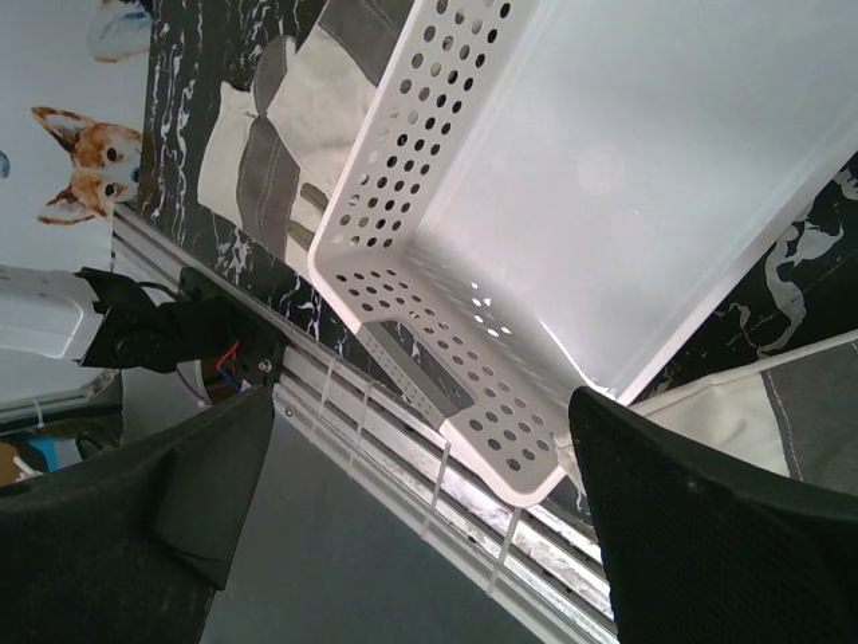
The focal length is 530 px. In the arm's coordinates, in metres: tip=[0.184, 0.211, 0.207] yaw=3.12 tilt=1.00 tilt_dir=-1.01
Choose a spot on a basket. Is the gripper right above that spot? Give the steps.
Basket: pixel (534, 228)
Going straight down, the gripper lands at: (645, 341)
Gap right in the picture ≈ -0.071 m
Gap up in the picture ≈ 0.066 m
Picture right, in the arm's axes = (cos(yaw), sin(yaw)) = (cos(3.12), sin(3.12)) = (-1.000, 0.022)
Picture up, in the arm's axes = (-sin(yaw), cos(yaw)) = (-0.022, -1.000)
Move = gap right * picture right + gap up * picture up = -0.071 * (-1.000, 0.022) + 0.066 * (-0.022, -1.000) = (0.070, -0.068) m
Target = tip + move = (0.184, 0.211) + (0.070, -0.068) = (0.254, 0.143) m
Length of the move = sqrt(0.070^2 + (-0.068)^2) = 0.098 m
Lined up (within 0.02 m)? 0.098 >= 0.02, so no
